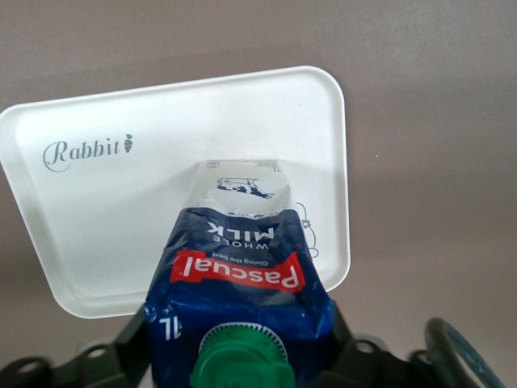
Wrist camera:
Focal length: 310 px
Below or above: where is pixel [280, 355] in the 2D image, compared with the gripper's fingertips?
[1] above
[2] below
2

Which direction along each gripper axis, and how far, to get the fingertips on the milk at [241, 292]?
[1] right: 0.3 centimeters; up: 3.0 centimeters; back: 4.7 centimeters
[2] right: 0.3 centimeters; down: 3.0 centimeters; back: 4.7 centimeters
1

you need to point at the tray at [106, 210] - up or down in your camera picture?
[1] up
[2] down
1

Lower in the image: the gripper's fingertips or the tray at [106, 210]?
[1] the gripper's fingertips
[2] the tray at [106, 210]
1

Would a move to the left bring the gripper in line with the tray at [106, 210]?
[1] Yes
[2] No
1

